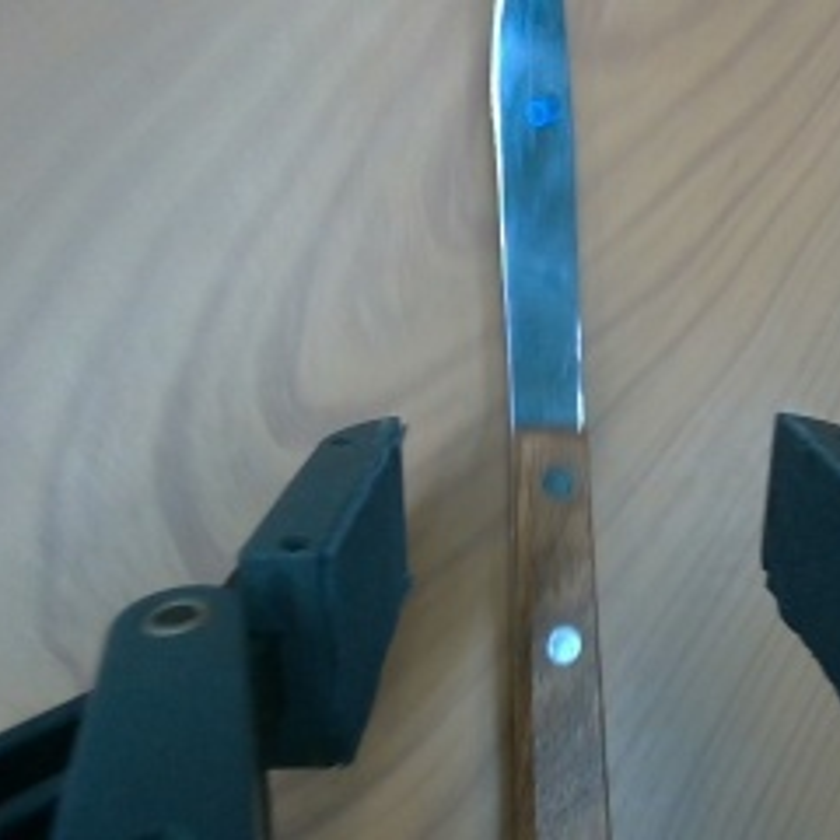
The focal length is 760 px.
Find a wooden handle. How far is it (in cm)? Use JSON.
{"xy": [568, 806], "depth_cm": 11.7}
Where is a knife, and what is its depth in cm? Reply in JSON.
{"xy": [558, 750], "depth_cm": 12.3}
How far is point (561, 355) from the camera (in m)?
0.138
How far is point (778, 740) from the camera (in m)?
0.145
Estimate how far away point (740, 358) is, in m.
0.153
